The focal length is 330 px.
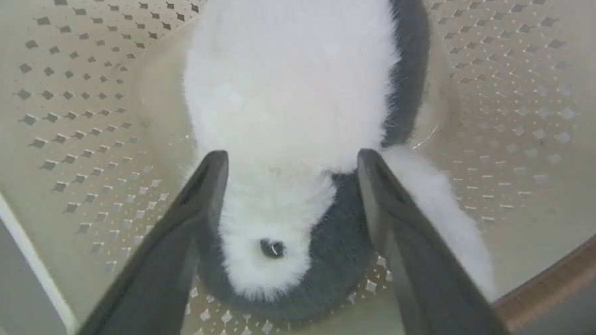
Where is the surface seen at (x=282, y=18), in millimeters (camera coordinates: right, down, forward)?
(-8, -71, 151)

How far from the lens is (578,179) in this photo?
16.7 cm

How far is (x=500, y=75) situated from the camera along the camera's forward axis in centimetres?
22.7

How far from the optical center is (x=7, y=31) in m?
0.14

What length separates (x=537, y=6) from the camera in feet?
0.58

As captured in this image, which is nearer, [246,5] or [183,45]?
[246,5]

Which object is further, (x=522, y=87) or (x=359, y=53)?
(x=522, y=87)

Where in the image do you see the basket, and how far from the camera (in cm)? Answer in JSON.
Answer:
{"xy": [75, 41], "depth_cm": 18.2}

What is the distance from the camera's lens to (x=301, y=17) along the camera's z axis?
150 millimetres

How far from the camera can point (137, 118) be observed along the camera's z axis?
0.24m

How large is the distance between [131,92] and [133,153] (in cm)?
4.9

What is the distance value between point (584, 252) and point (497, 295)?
42mm

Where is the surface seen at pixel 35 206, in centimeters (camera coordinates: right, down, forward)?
(-12.3, 1.8, 15.2)

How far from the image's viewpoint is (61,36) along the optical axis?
173 mm

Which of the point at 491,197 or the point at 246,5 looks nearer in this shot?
the point at 246,5

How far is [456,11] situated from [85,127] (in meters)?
0.27

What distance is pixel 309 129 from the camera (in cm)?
15.0

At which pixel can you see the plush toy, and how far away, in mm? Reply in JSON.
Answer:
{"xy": [288, 62], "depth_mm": 150}

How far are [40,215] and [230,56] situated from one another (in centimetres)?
11.6
